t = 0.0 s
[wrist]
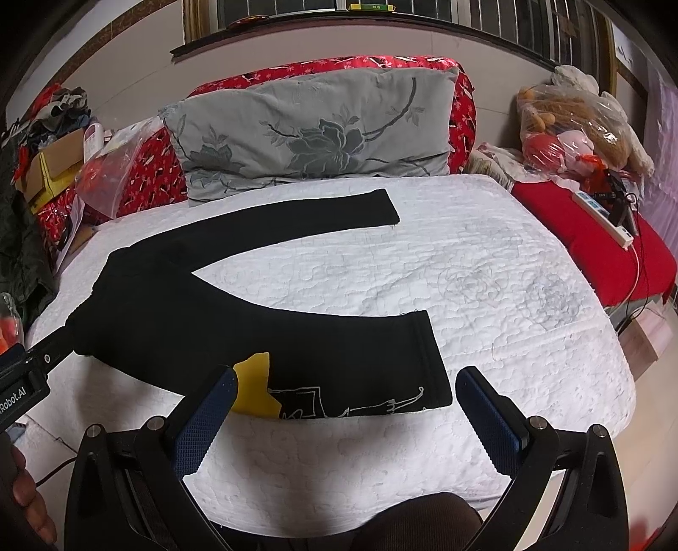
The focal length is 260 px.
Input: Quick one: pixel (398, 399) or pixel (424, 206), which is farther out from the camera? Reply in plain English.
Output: The farther one is pixel (424, 206).
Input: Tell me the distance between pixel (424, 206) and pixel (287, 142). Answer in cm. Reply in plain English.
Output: Around 29.9 cm.
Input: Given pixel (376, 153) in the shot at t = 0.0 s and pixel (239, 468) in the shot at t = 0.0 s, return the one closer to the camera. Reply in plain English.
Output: Looks like pixel (239, 468) in the shot at t = 0.0 s.
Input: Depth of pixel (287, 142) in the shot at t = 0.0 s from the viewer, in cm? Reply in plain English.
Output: Its depth is about 45.9 cm.
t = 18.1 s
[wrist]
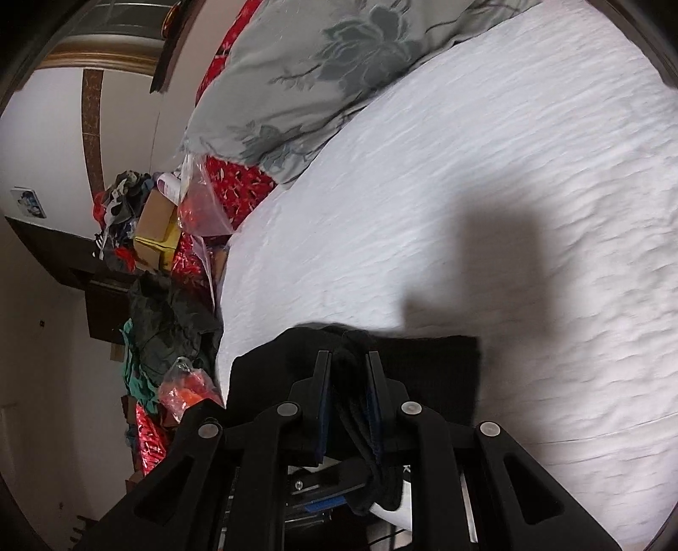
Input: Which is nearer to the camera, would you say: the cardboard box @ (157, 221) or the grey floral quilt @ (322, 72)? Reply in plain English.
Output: The grey floral quilt is closer.
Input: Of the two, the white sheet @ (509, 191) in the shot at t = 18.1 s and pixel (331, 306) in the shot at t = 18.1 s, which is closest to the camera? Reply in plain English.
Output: Should be the white sheet @ (509, 191) in the shot at t = 18.1 s.
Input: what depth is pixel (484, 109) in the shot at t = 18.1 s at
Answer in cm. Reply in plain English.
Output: Close to 17.4 cm.
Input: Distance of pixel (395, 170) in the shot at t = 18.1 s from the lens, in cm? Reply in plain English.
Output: Around 25.7 cm.
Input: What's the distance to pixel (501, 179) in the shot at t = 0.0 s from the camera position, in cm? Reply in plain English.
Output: Pixel (501, 179) in the shot at t = 0.0 s sits about 65.4 cm away.
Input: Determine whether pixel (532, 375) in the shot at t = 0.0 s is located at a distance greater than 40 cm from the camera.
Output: No
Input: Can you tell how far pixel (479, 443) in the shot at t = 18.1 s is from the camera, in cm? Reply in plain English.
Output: Somewhere near 6.0 cm.
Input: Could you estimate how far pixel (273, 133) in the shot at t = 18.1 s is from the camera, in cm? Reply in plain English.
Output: About 39.1 cm.
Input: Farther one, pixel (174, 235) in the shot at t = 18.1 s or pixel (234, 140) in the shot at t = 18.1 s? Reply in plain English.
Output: Pixel (174, 235) in the shot at t = 18.1 s, I'd say.
